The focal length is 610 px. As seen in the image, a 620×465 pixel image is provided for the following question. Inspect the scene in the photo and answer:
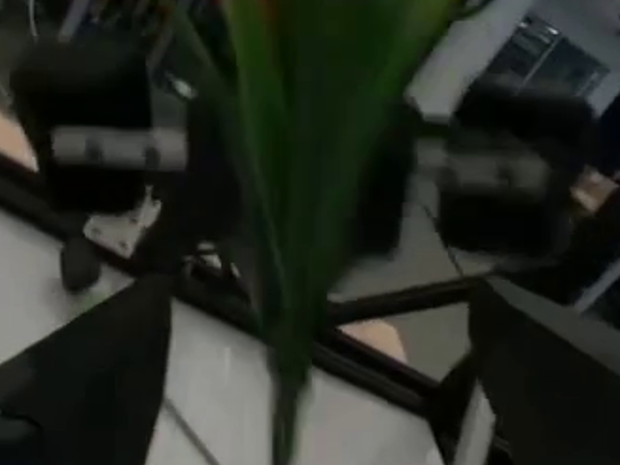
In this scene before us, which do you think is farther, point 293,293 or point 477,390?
point 477,390

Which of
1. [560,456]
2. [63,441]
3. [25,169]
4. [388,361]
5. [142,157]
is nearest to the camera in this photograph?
[63,441]

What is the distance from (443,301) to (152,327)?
1.916ft

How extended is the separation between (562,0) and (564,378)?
546.1cm

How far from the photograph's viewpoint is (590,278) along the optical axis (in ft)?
2.10

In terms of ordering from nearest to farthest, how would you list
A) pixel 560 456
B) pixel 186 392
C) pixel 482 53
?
pixel 560 456, pixel 186 392, pixel 482 53

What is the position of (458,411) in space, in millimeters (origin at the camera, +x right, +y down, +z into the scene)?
(164, 198, 705)

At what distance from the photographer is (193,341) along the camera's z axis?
594 millimetres

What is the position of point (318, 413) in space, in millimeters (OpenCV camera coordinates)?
(7, 178, 619)

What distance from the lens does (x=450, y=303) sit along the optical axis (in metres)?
0.65

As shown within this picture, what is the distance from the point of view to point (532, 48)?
499.9 centimetres

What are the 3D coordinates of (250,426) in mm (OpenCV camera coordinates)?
(-53, 170, 544)

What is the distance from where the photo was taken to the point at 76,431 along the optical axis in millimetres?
66

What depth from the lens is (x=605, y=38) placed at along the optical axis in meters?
4.86

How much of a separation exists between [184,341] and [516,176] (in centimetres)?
43.5

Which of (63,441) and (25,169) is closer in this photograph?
(63,441)

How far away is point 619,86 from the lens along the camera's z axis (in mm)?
4950

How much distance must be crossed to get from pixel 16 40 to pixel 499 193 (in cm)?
357.1

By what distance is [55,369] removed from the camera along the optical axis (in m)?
0.07

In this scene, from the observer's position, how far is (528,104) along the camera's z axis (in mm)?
202

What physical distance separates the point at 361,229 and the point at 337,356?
1.727ft

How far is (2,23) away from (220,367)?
336.7 cm
